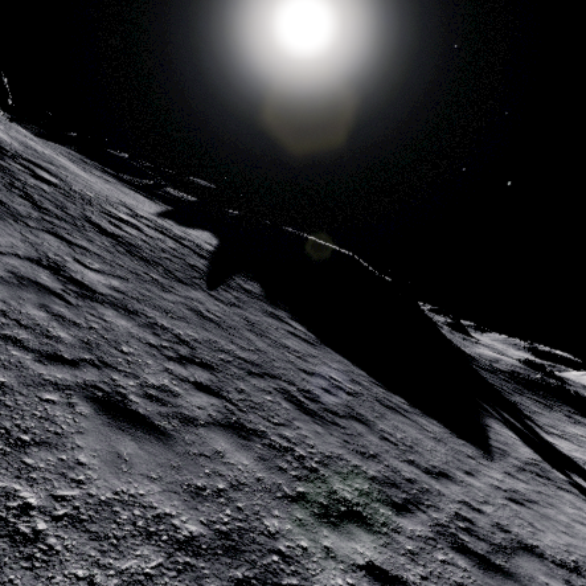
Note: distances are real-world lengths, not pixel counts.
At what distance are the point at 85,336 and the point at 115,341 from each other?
52cm

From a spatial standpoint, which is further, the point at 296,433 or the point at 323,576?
the point at 296,433

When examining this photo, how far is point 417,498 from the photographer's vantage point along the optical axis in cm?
755

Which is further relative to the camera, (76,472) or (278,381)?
(278,381)

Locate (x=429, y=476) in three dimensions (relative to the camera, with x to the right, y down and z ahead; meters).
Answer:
(2.93, 3.95, 8.73)

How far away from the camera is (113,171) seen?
38013 millimetres

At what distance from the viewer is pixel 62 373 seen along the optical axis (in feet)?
20.1

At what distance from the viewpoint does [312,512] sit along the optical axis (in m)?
5.72

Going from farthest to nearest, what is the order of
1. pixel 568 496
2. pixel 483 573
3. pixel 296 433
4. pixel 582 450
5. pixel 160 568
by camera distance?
pixel 582 450, pixel 568 496, pixel 296 433, pixel 483 573, pixel 160 568

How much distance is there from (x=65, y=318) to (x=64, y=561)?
4.97m

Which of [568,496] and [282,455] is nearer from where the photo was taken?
[282,455]

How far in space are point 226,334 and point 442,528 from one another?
675 cm

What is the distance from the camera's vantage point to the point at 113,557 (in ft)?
12.5

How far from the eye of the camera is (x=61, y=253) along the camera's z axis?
10.9 metres

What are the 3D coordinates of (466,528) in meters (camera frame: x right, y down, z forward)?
(3.11, 4.23, 7.22)

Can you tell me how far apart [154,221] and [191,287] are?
10063 millimetres

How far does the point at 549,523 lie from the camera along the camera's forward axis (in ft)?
30.1

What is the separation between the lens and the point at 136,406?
20.3 feet

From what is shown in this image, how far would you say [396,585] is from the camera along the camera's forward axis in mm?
5020

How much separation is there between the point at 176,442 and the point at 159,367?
2.15 meters

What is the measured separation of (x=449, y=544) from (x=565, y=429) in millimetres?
25241

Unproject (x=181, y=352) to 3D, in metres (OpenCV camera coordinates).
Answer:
(-2.22, 1.24, 8.75)

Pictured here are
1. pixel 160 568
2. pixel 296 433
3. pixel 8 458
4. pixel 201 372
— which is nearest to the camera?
pixel 160 568
